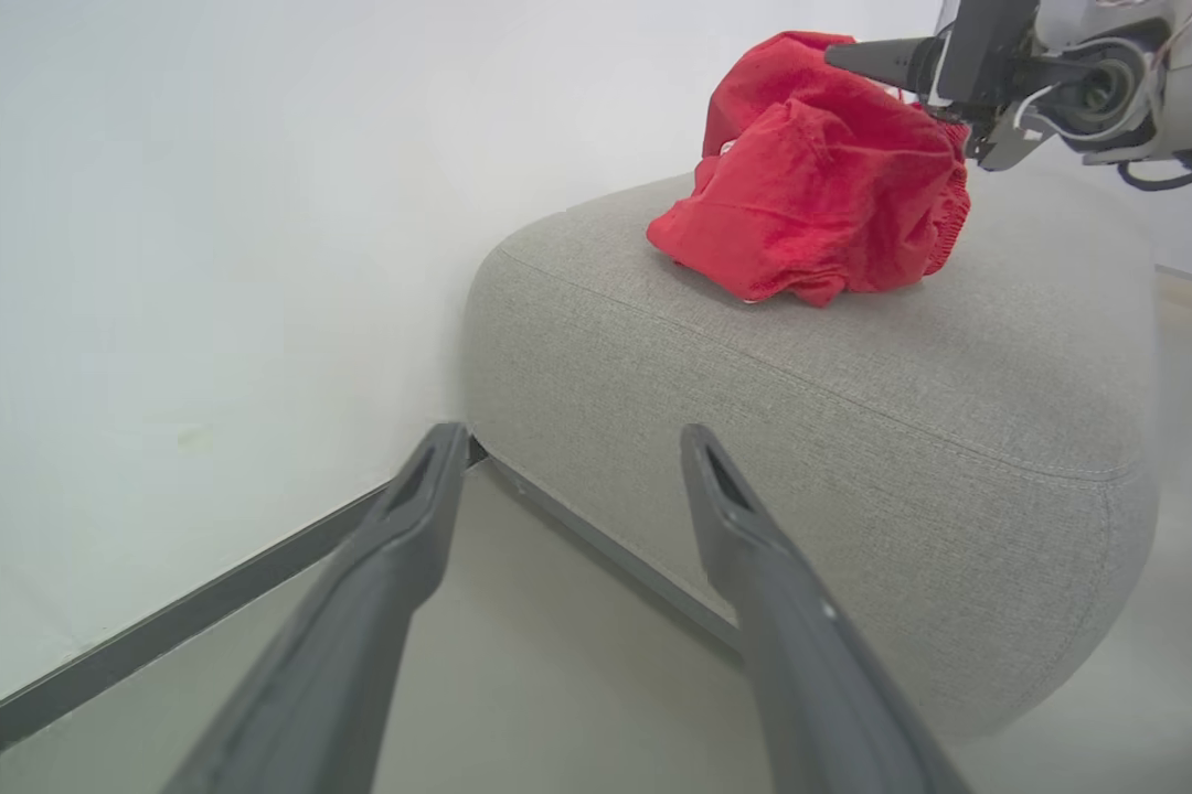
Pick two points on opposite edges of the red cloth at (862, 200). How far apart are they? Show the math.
True size ≈ 21.0 cm
Opposite edges: (706, 125), (954, 244)
Size in pixels = √((954 - 706)² + (244 - 125)²) = 275 px
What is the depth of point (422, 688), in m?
0.50
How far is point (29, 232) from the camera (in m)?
0.33
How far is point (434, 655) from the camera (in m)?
0.53
